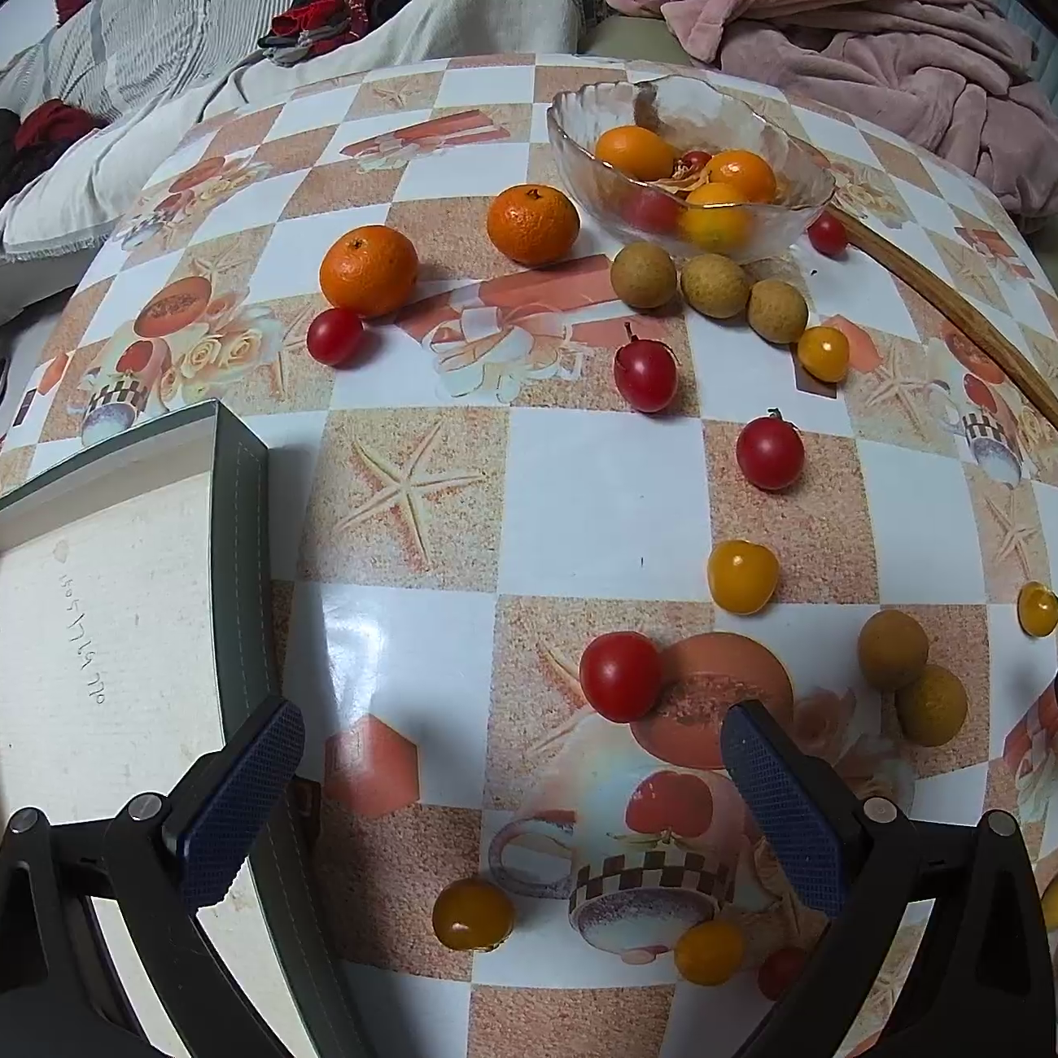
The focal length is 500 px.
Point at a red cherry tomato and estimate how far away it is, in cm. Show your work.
Pixel: (619, 662)
Edge pixels: (579, 677), (662, 677)
Span in the image = 662 - 579 = 83 px
Actual span: about 2.2 cm
Depth = focal length * actual span / span in the image = 500 * 2.2 / 83 = 13.3 cm
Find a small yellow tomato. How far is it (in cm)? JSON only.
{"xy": [741, 570], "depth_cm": 12.9}
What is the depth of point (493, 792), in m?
0.132
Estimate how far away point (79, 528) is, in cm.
16.0
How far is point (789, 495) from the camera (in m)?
0.151
